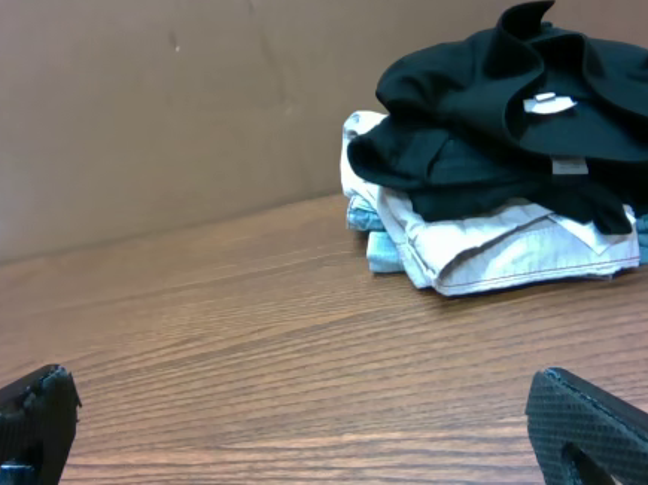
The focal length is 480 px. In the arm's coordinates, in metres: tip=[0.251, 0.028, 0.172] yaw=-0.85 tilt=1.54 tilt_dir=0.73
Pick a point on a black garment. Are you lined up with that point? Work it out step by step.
Black garment: pixel (459, 149)
Where the gripper would land, going straight down: below the picture
Offset right in the picture ≈ 0.100 m
Offset up in the picture ≈ 0.281 m
Picture right, in the arm's axes = (cos(yaw), sin(yaw)) = (cos(-0.85), sin(-0.85)) = (0.660, -0.751)
Picture up, in the arm's axes = (-sin(yaw), cos(yaw)) = (0.751, 0.660)
Move = offset right · picture right + offset up · picture up = 0.100 · (0.660, -0.751) + 0.281 · (0.751, 0.660) = (0.277, 0.110) m
Goal = tip + move = (0.251, 0.028) + (0.277, 0.110) = (0.528, 0.138) m
Length of the move = √(0.277² + 0.110²) = 0.298 m
Lined up (within 0.02 m)? 0.298 ≥ 0.02, so no
